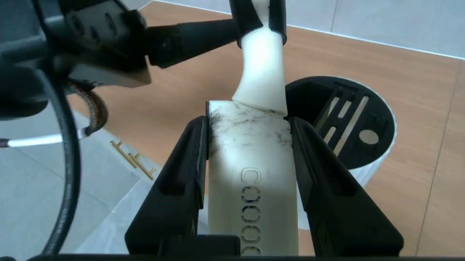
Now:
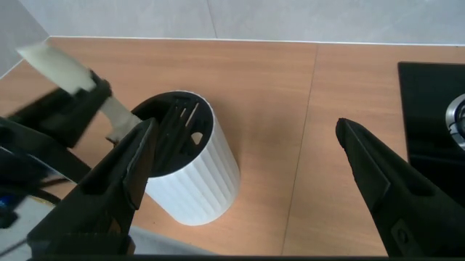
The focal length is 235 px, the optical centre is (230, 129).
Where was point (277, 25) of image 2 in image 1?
[418, 29]
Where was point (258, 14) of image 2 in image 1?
[397, 13]
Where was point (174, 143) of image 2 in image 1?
[337, 136]
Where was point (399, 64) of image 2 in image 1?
out of view
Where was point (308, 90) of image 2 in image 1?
[444, 111]
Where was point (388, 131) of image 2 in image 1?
out of view
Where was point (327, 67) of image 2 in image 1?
out of view
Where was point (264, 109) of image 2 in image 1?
hidden
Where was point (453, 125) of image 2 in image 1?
out of view
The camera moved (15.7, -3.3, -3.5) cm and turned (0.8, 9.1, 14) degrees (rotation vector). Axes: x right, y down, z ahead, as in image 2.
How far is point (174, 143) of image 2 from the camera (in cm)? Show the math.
Same point in image 1: (337, 136)
Lens distortion: small
Without the rotation = (337, 136) rotated by (-0.8, -9.1, -14) degrees = (294, 119)
Shift in x = 294 - 174 = 120 px
Pixels from centre = 294 - 230 = 64 px
Depth = (focal length · move right - pixels from centre · move ahead) / shift = (235 · 15.7 - 64 · (-3.5)) / 120 = (3689.5 - (-224)) / 120 = 3913.5 / 120 = 32.6 cm
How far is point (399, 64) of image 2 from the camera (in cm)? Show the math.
Same point in image 1: out of view, so can't triangulate
Depth by eye ≈ 58.1 cm
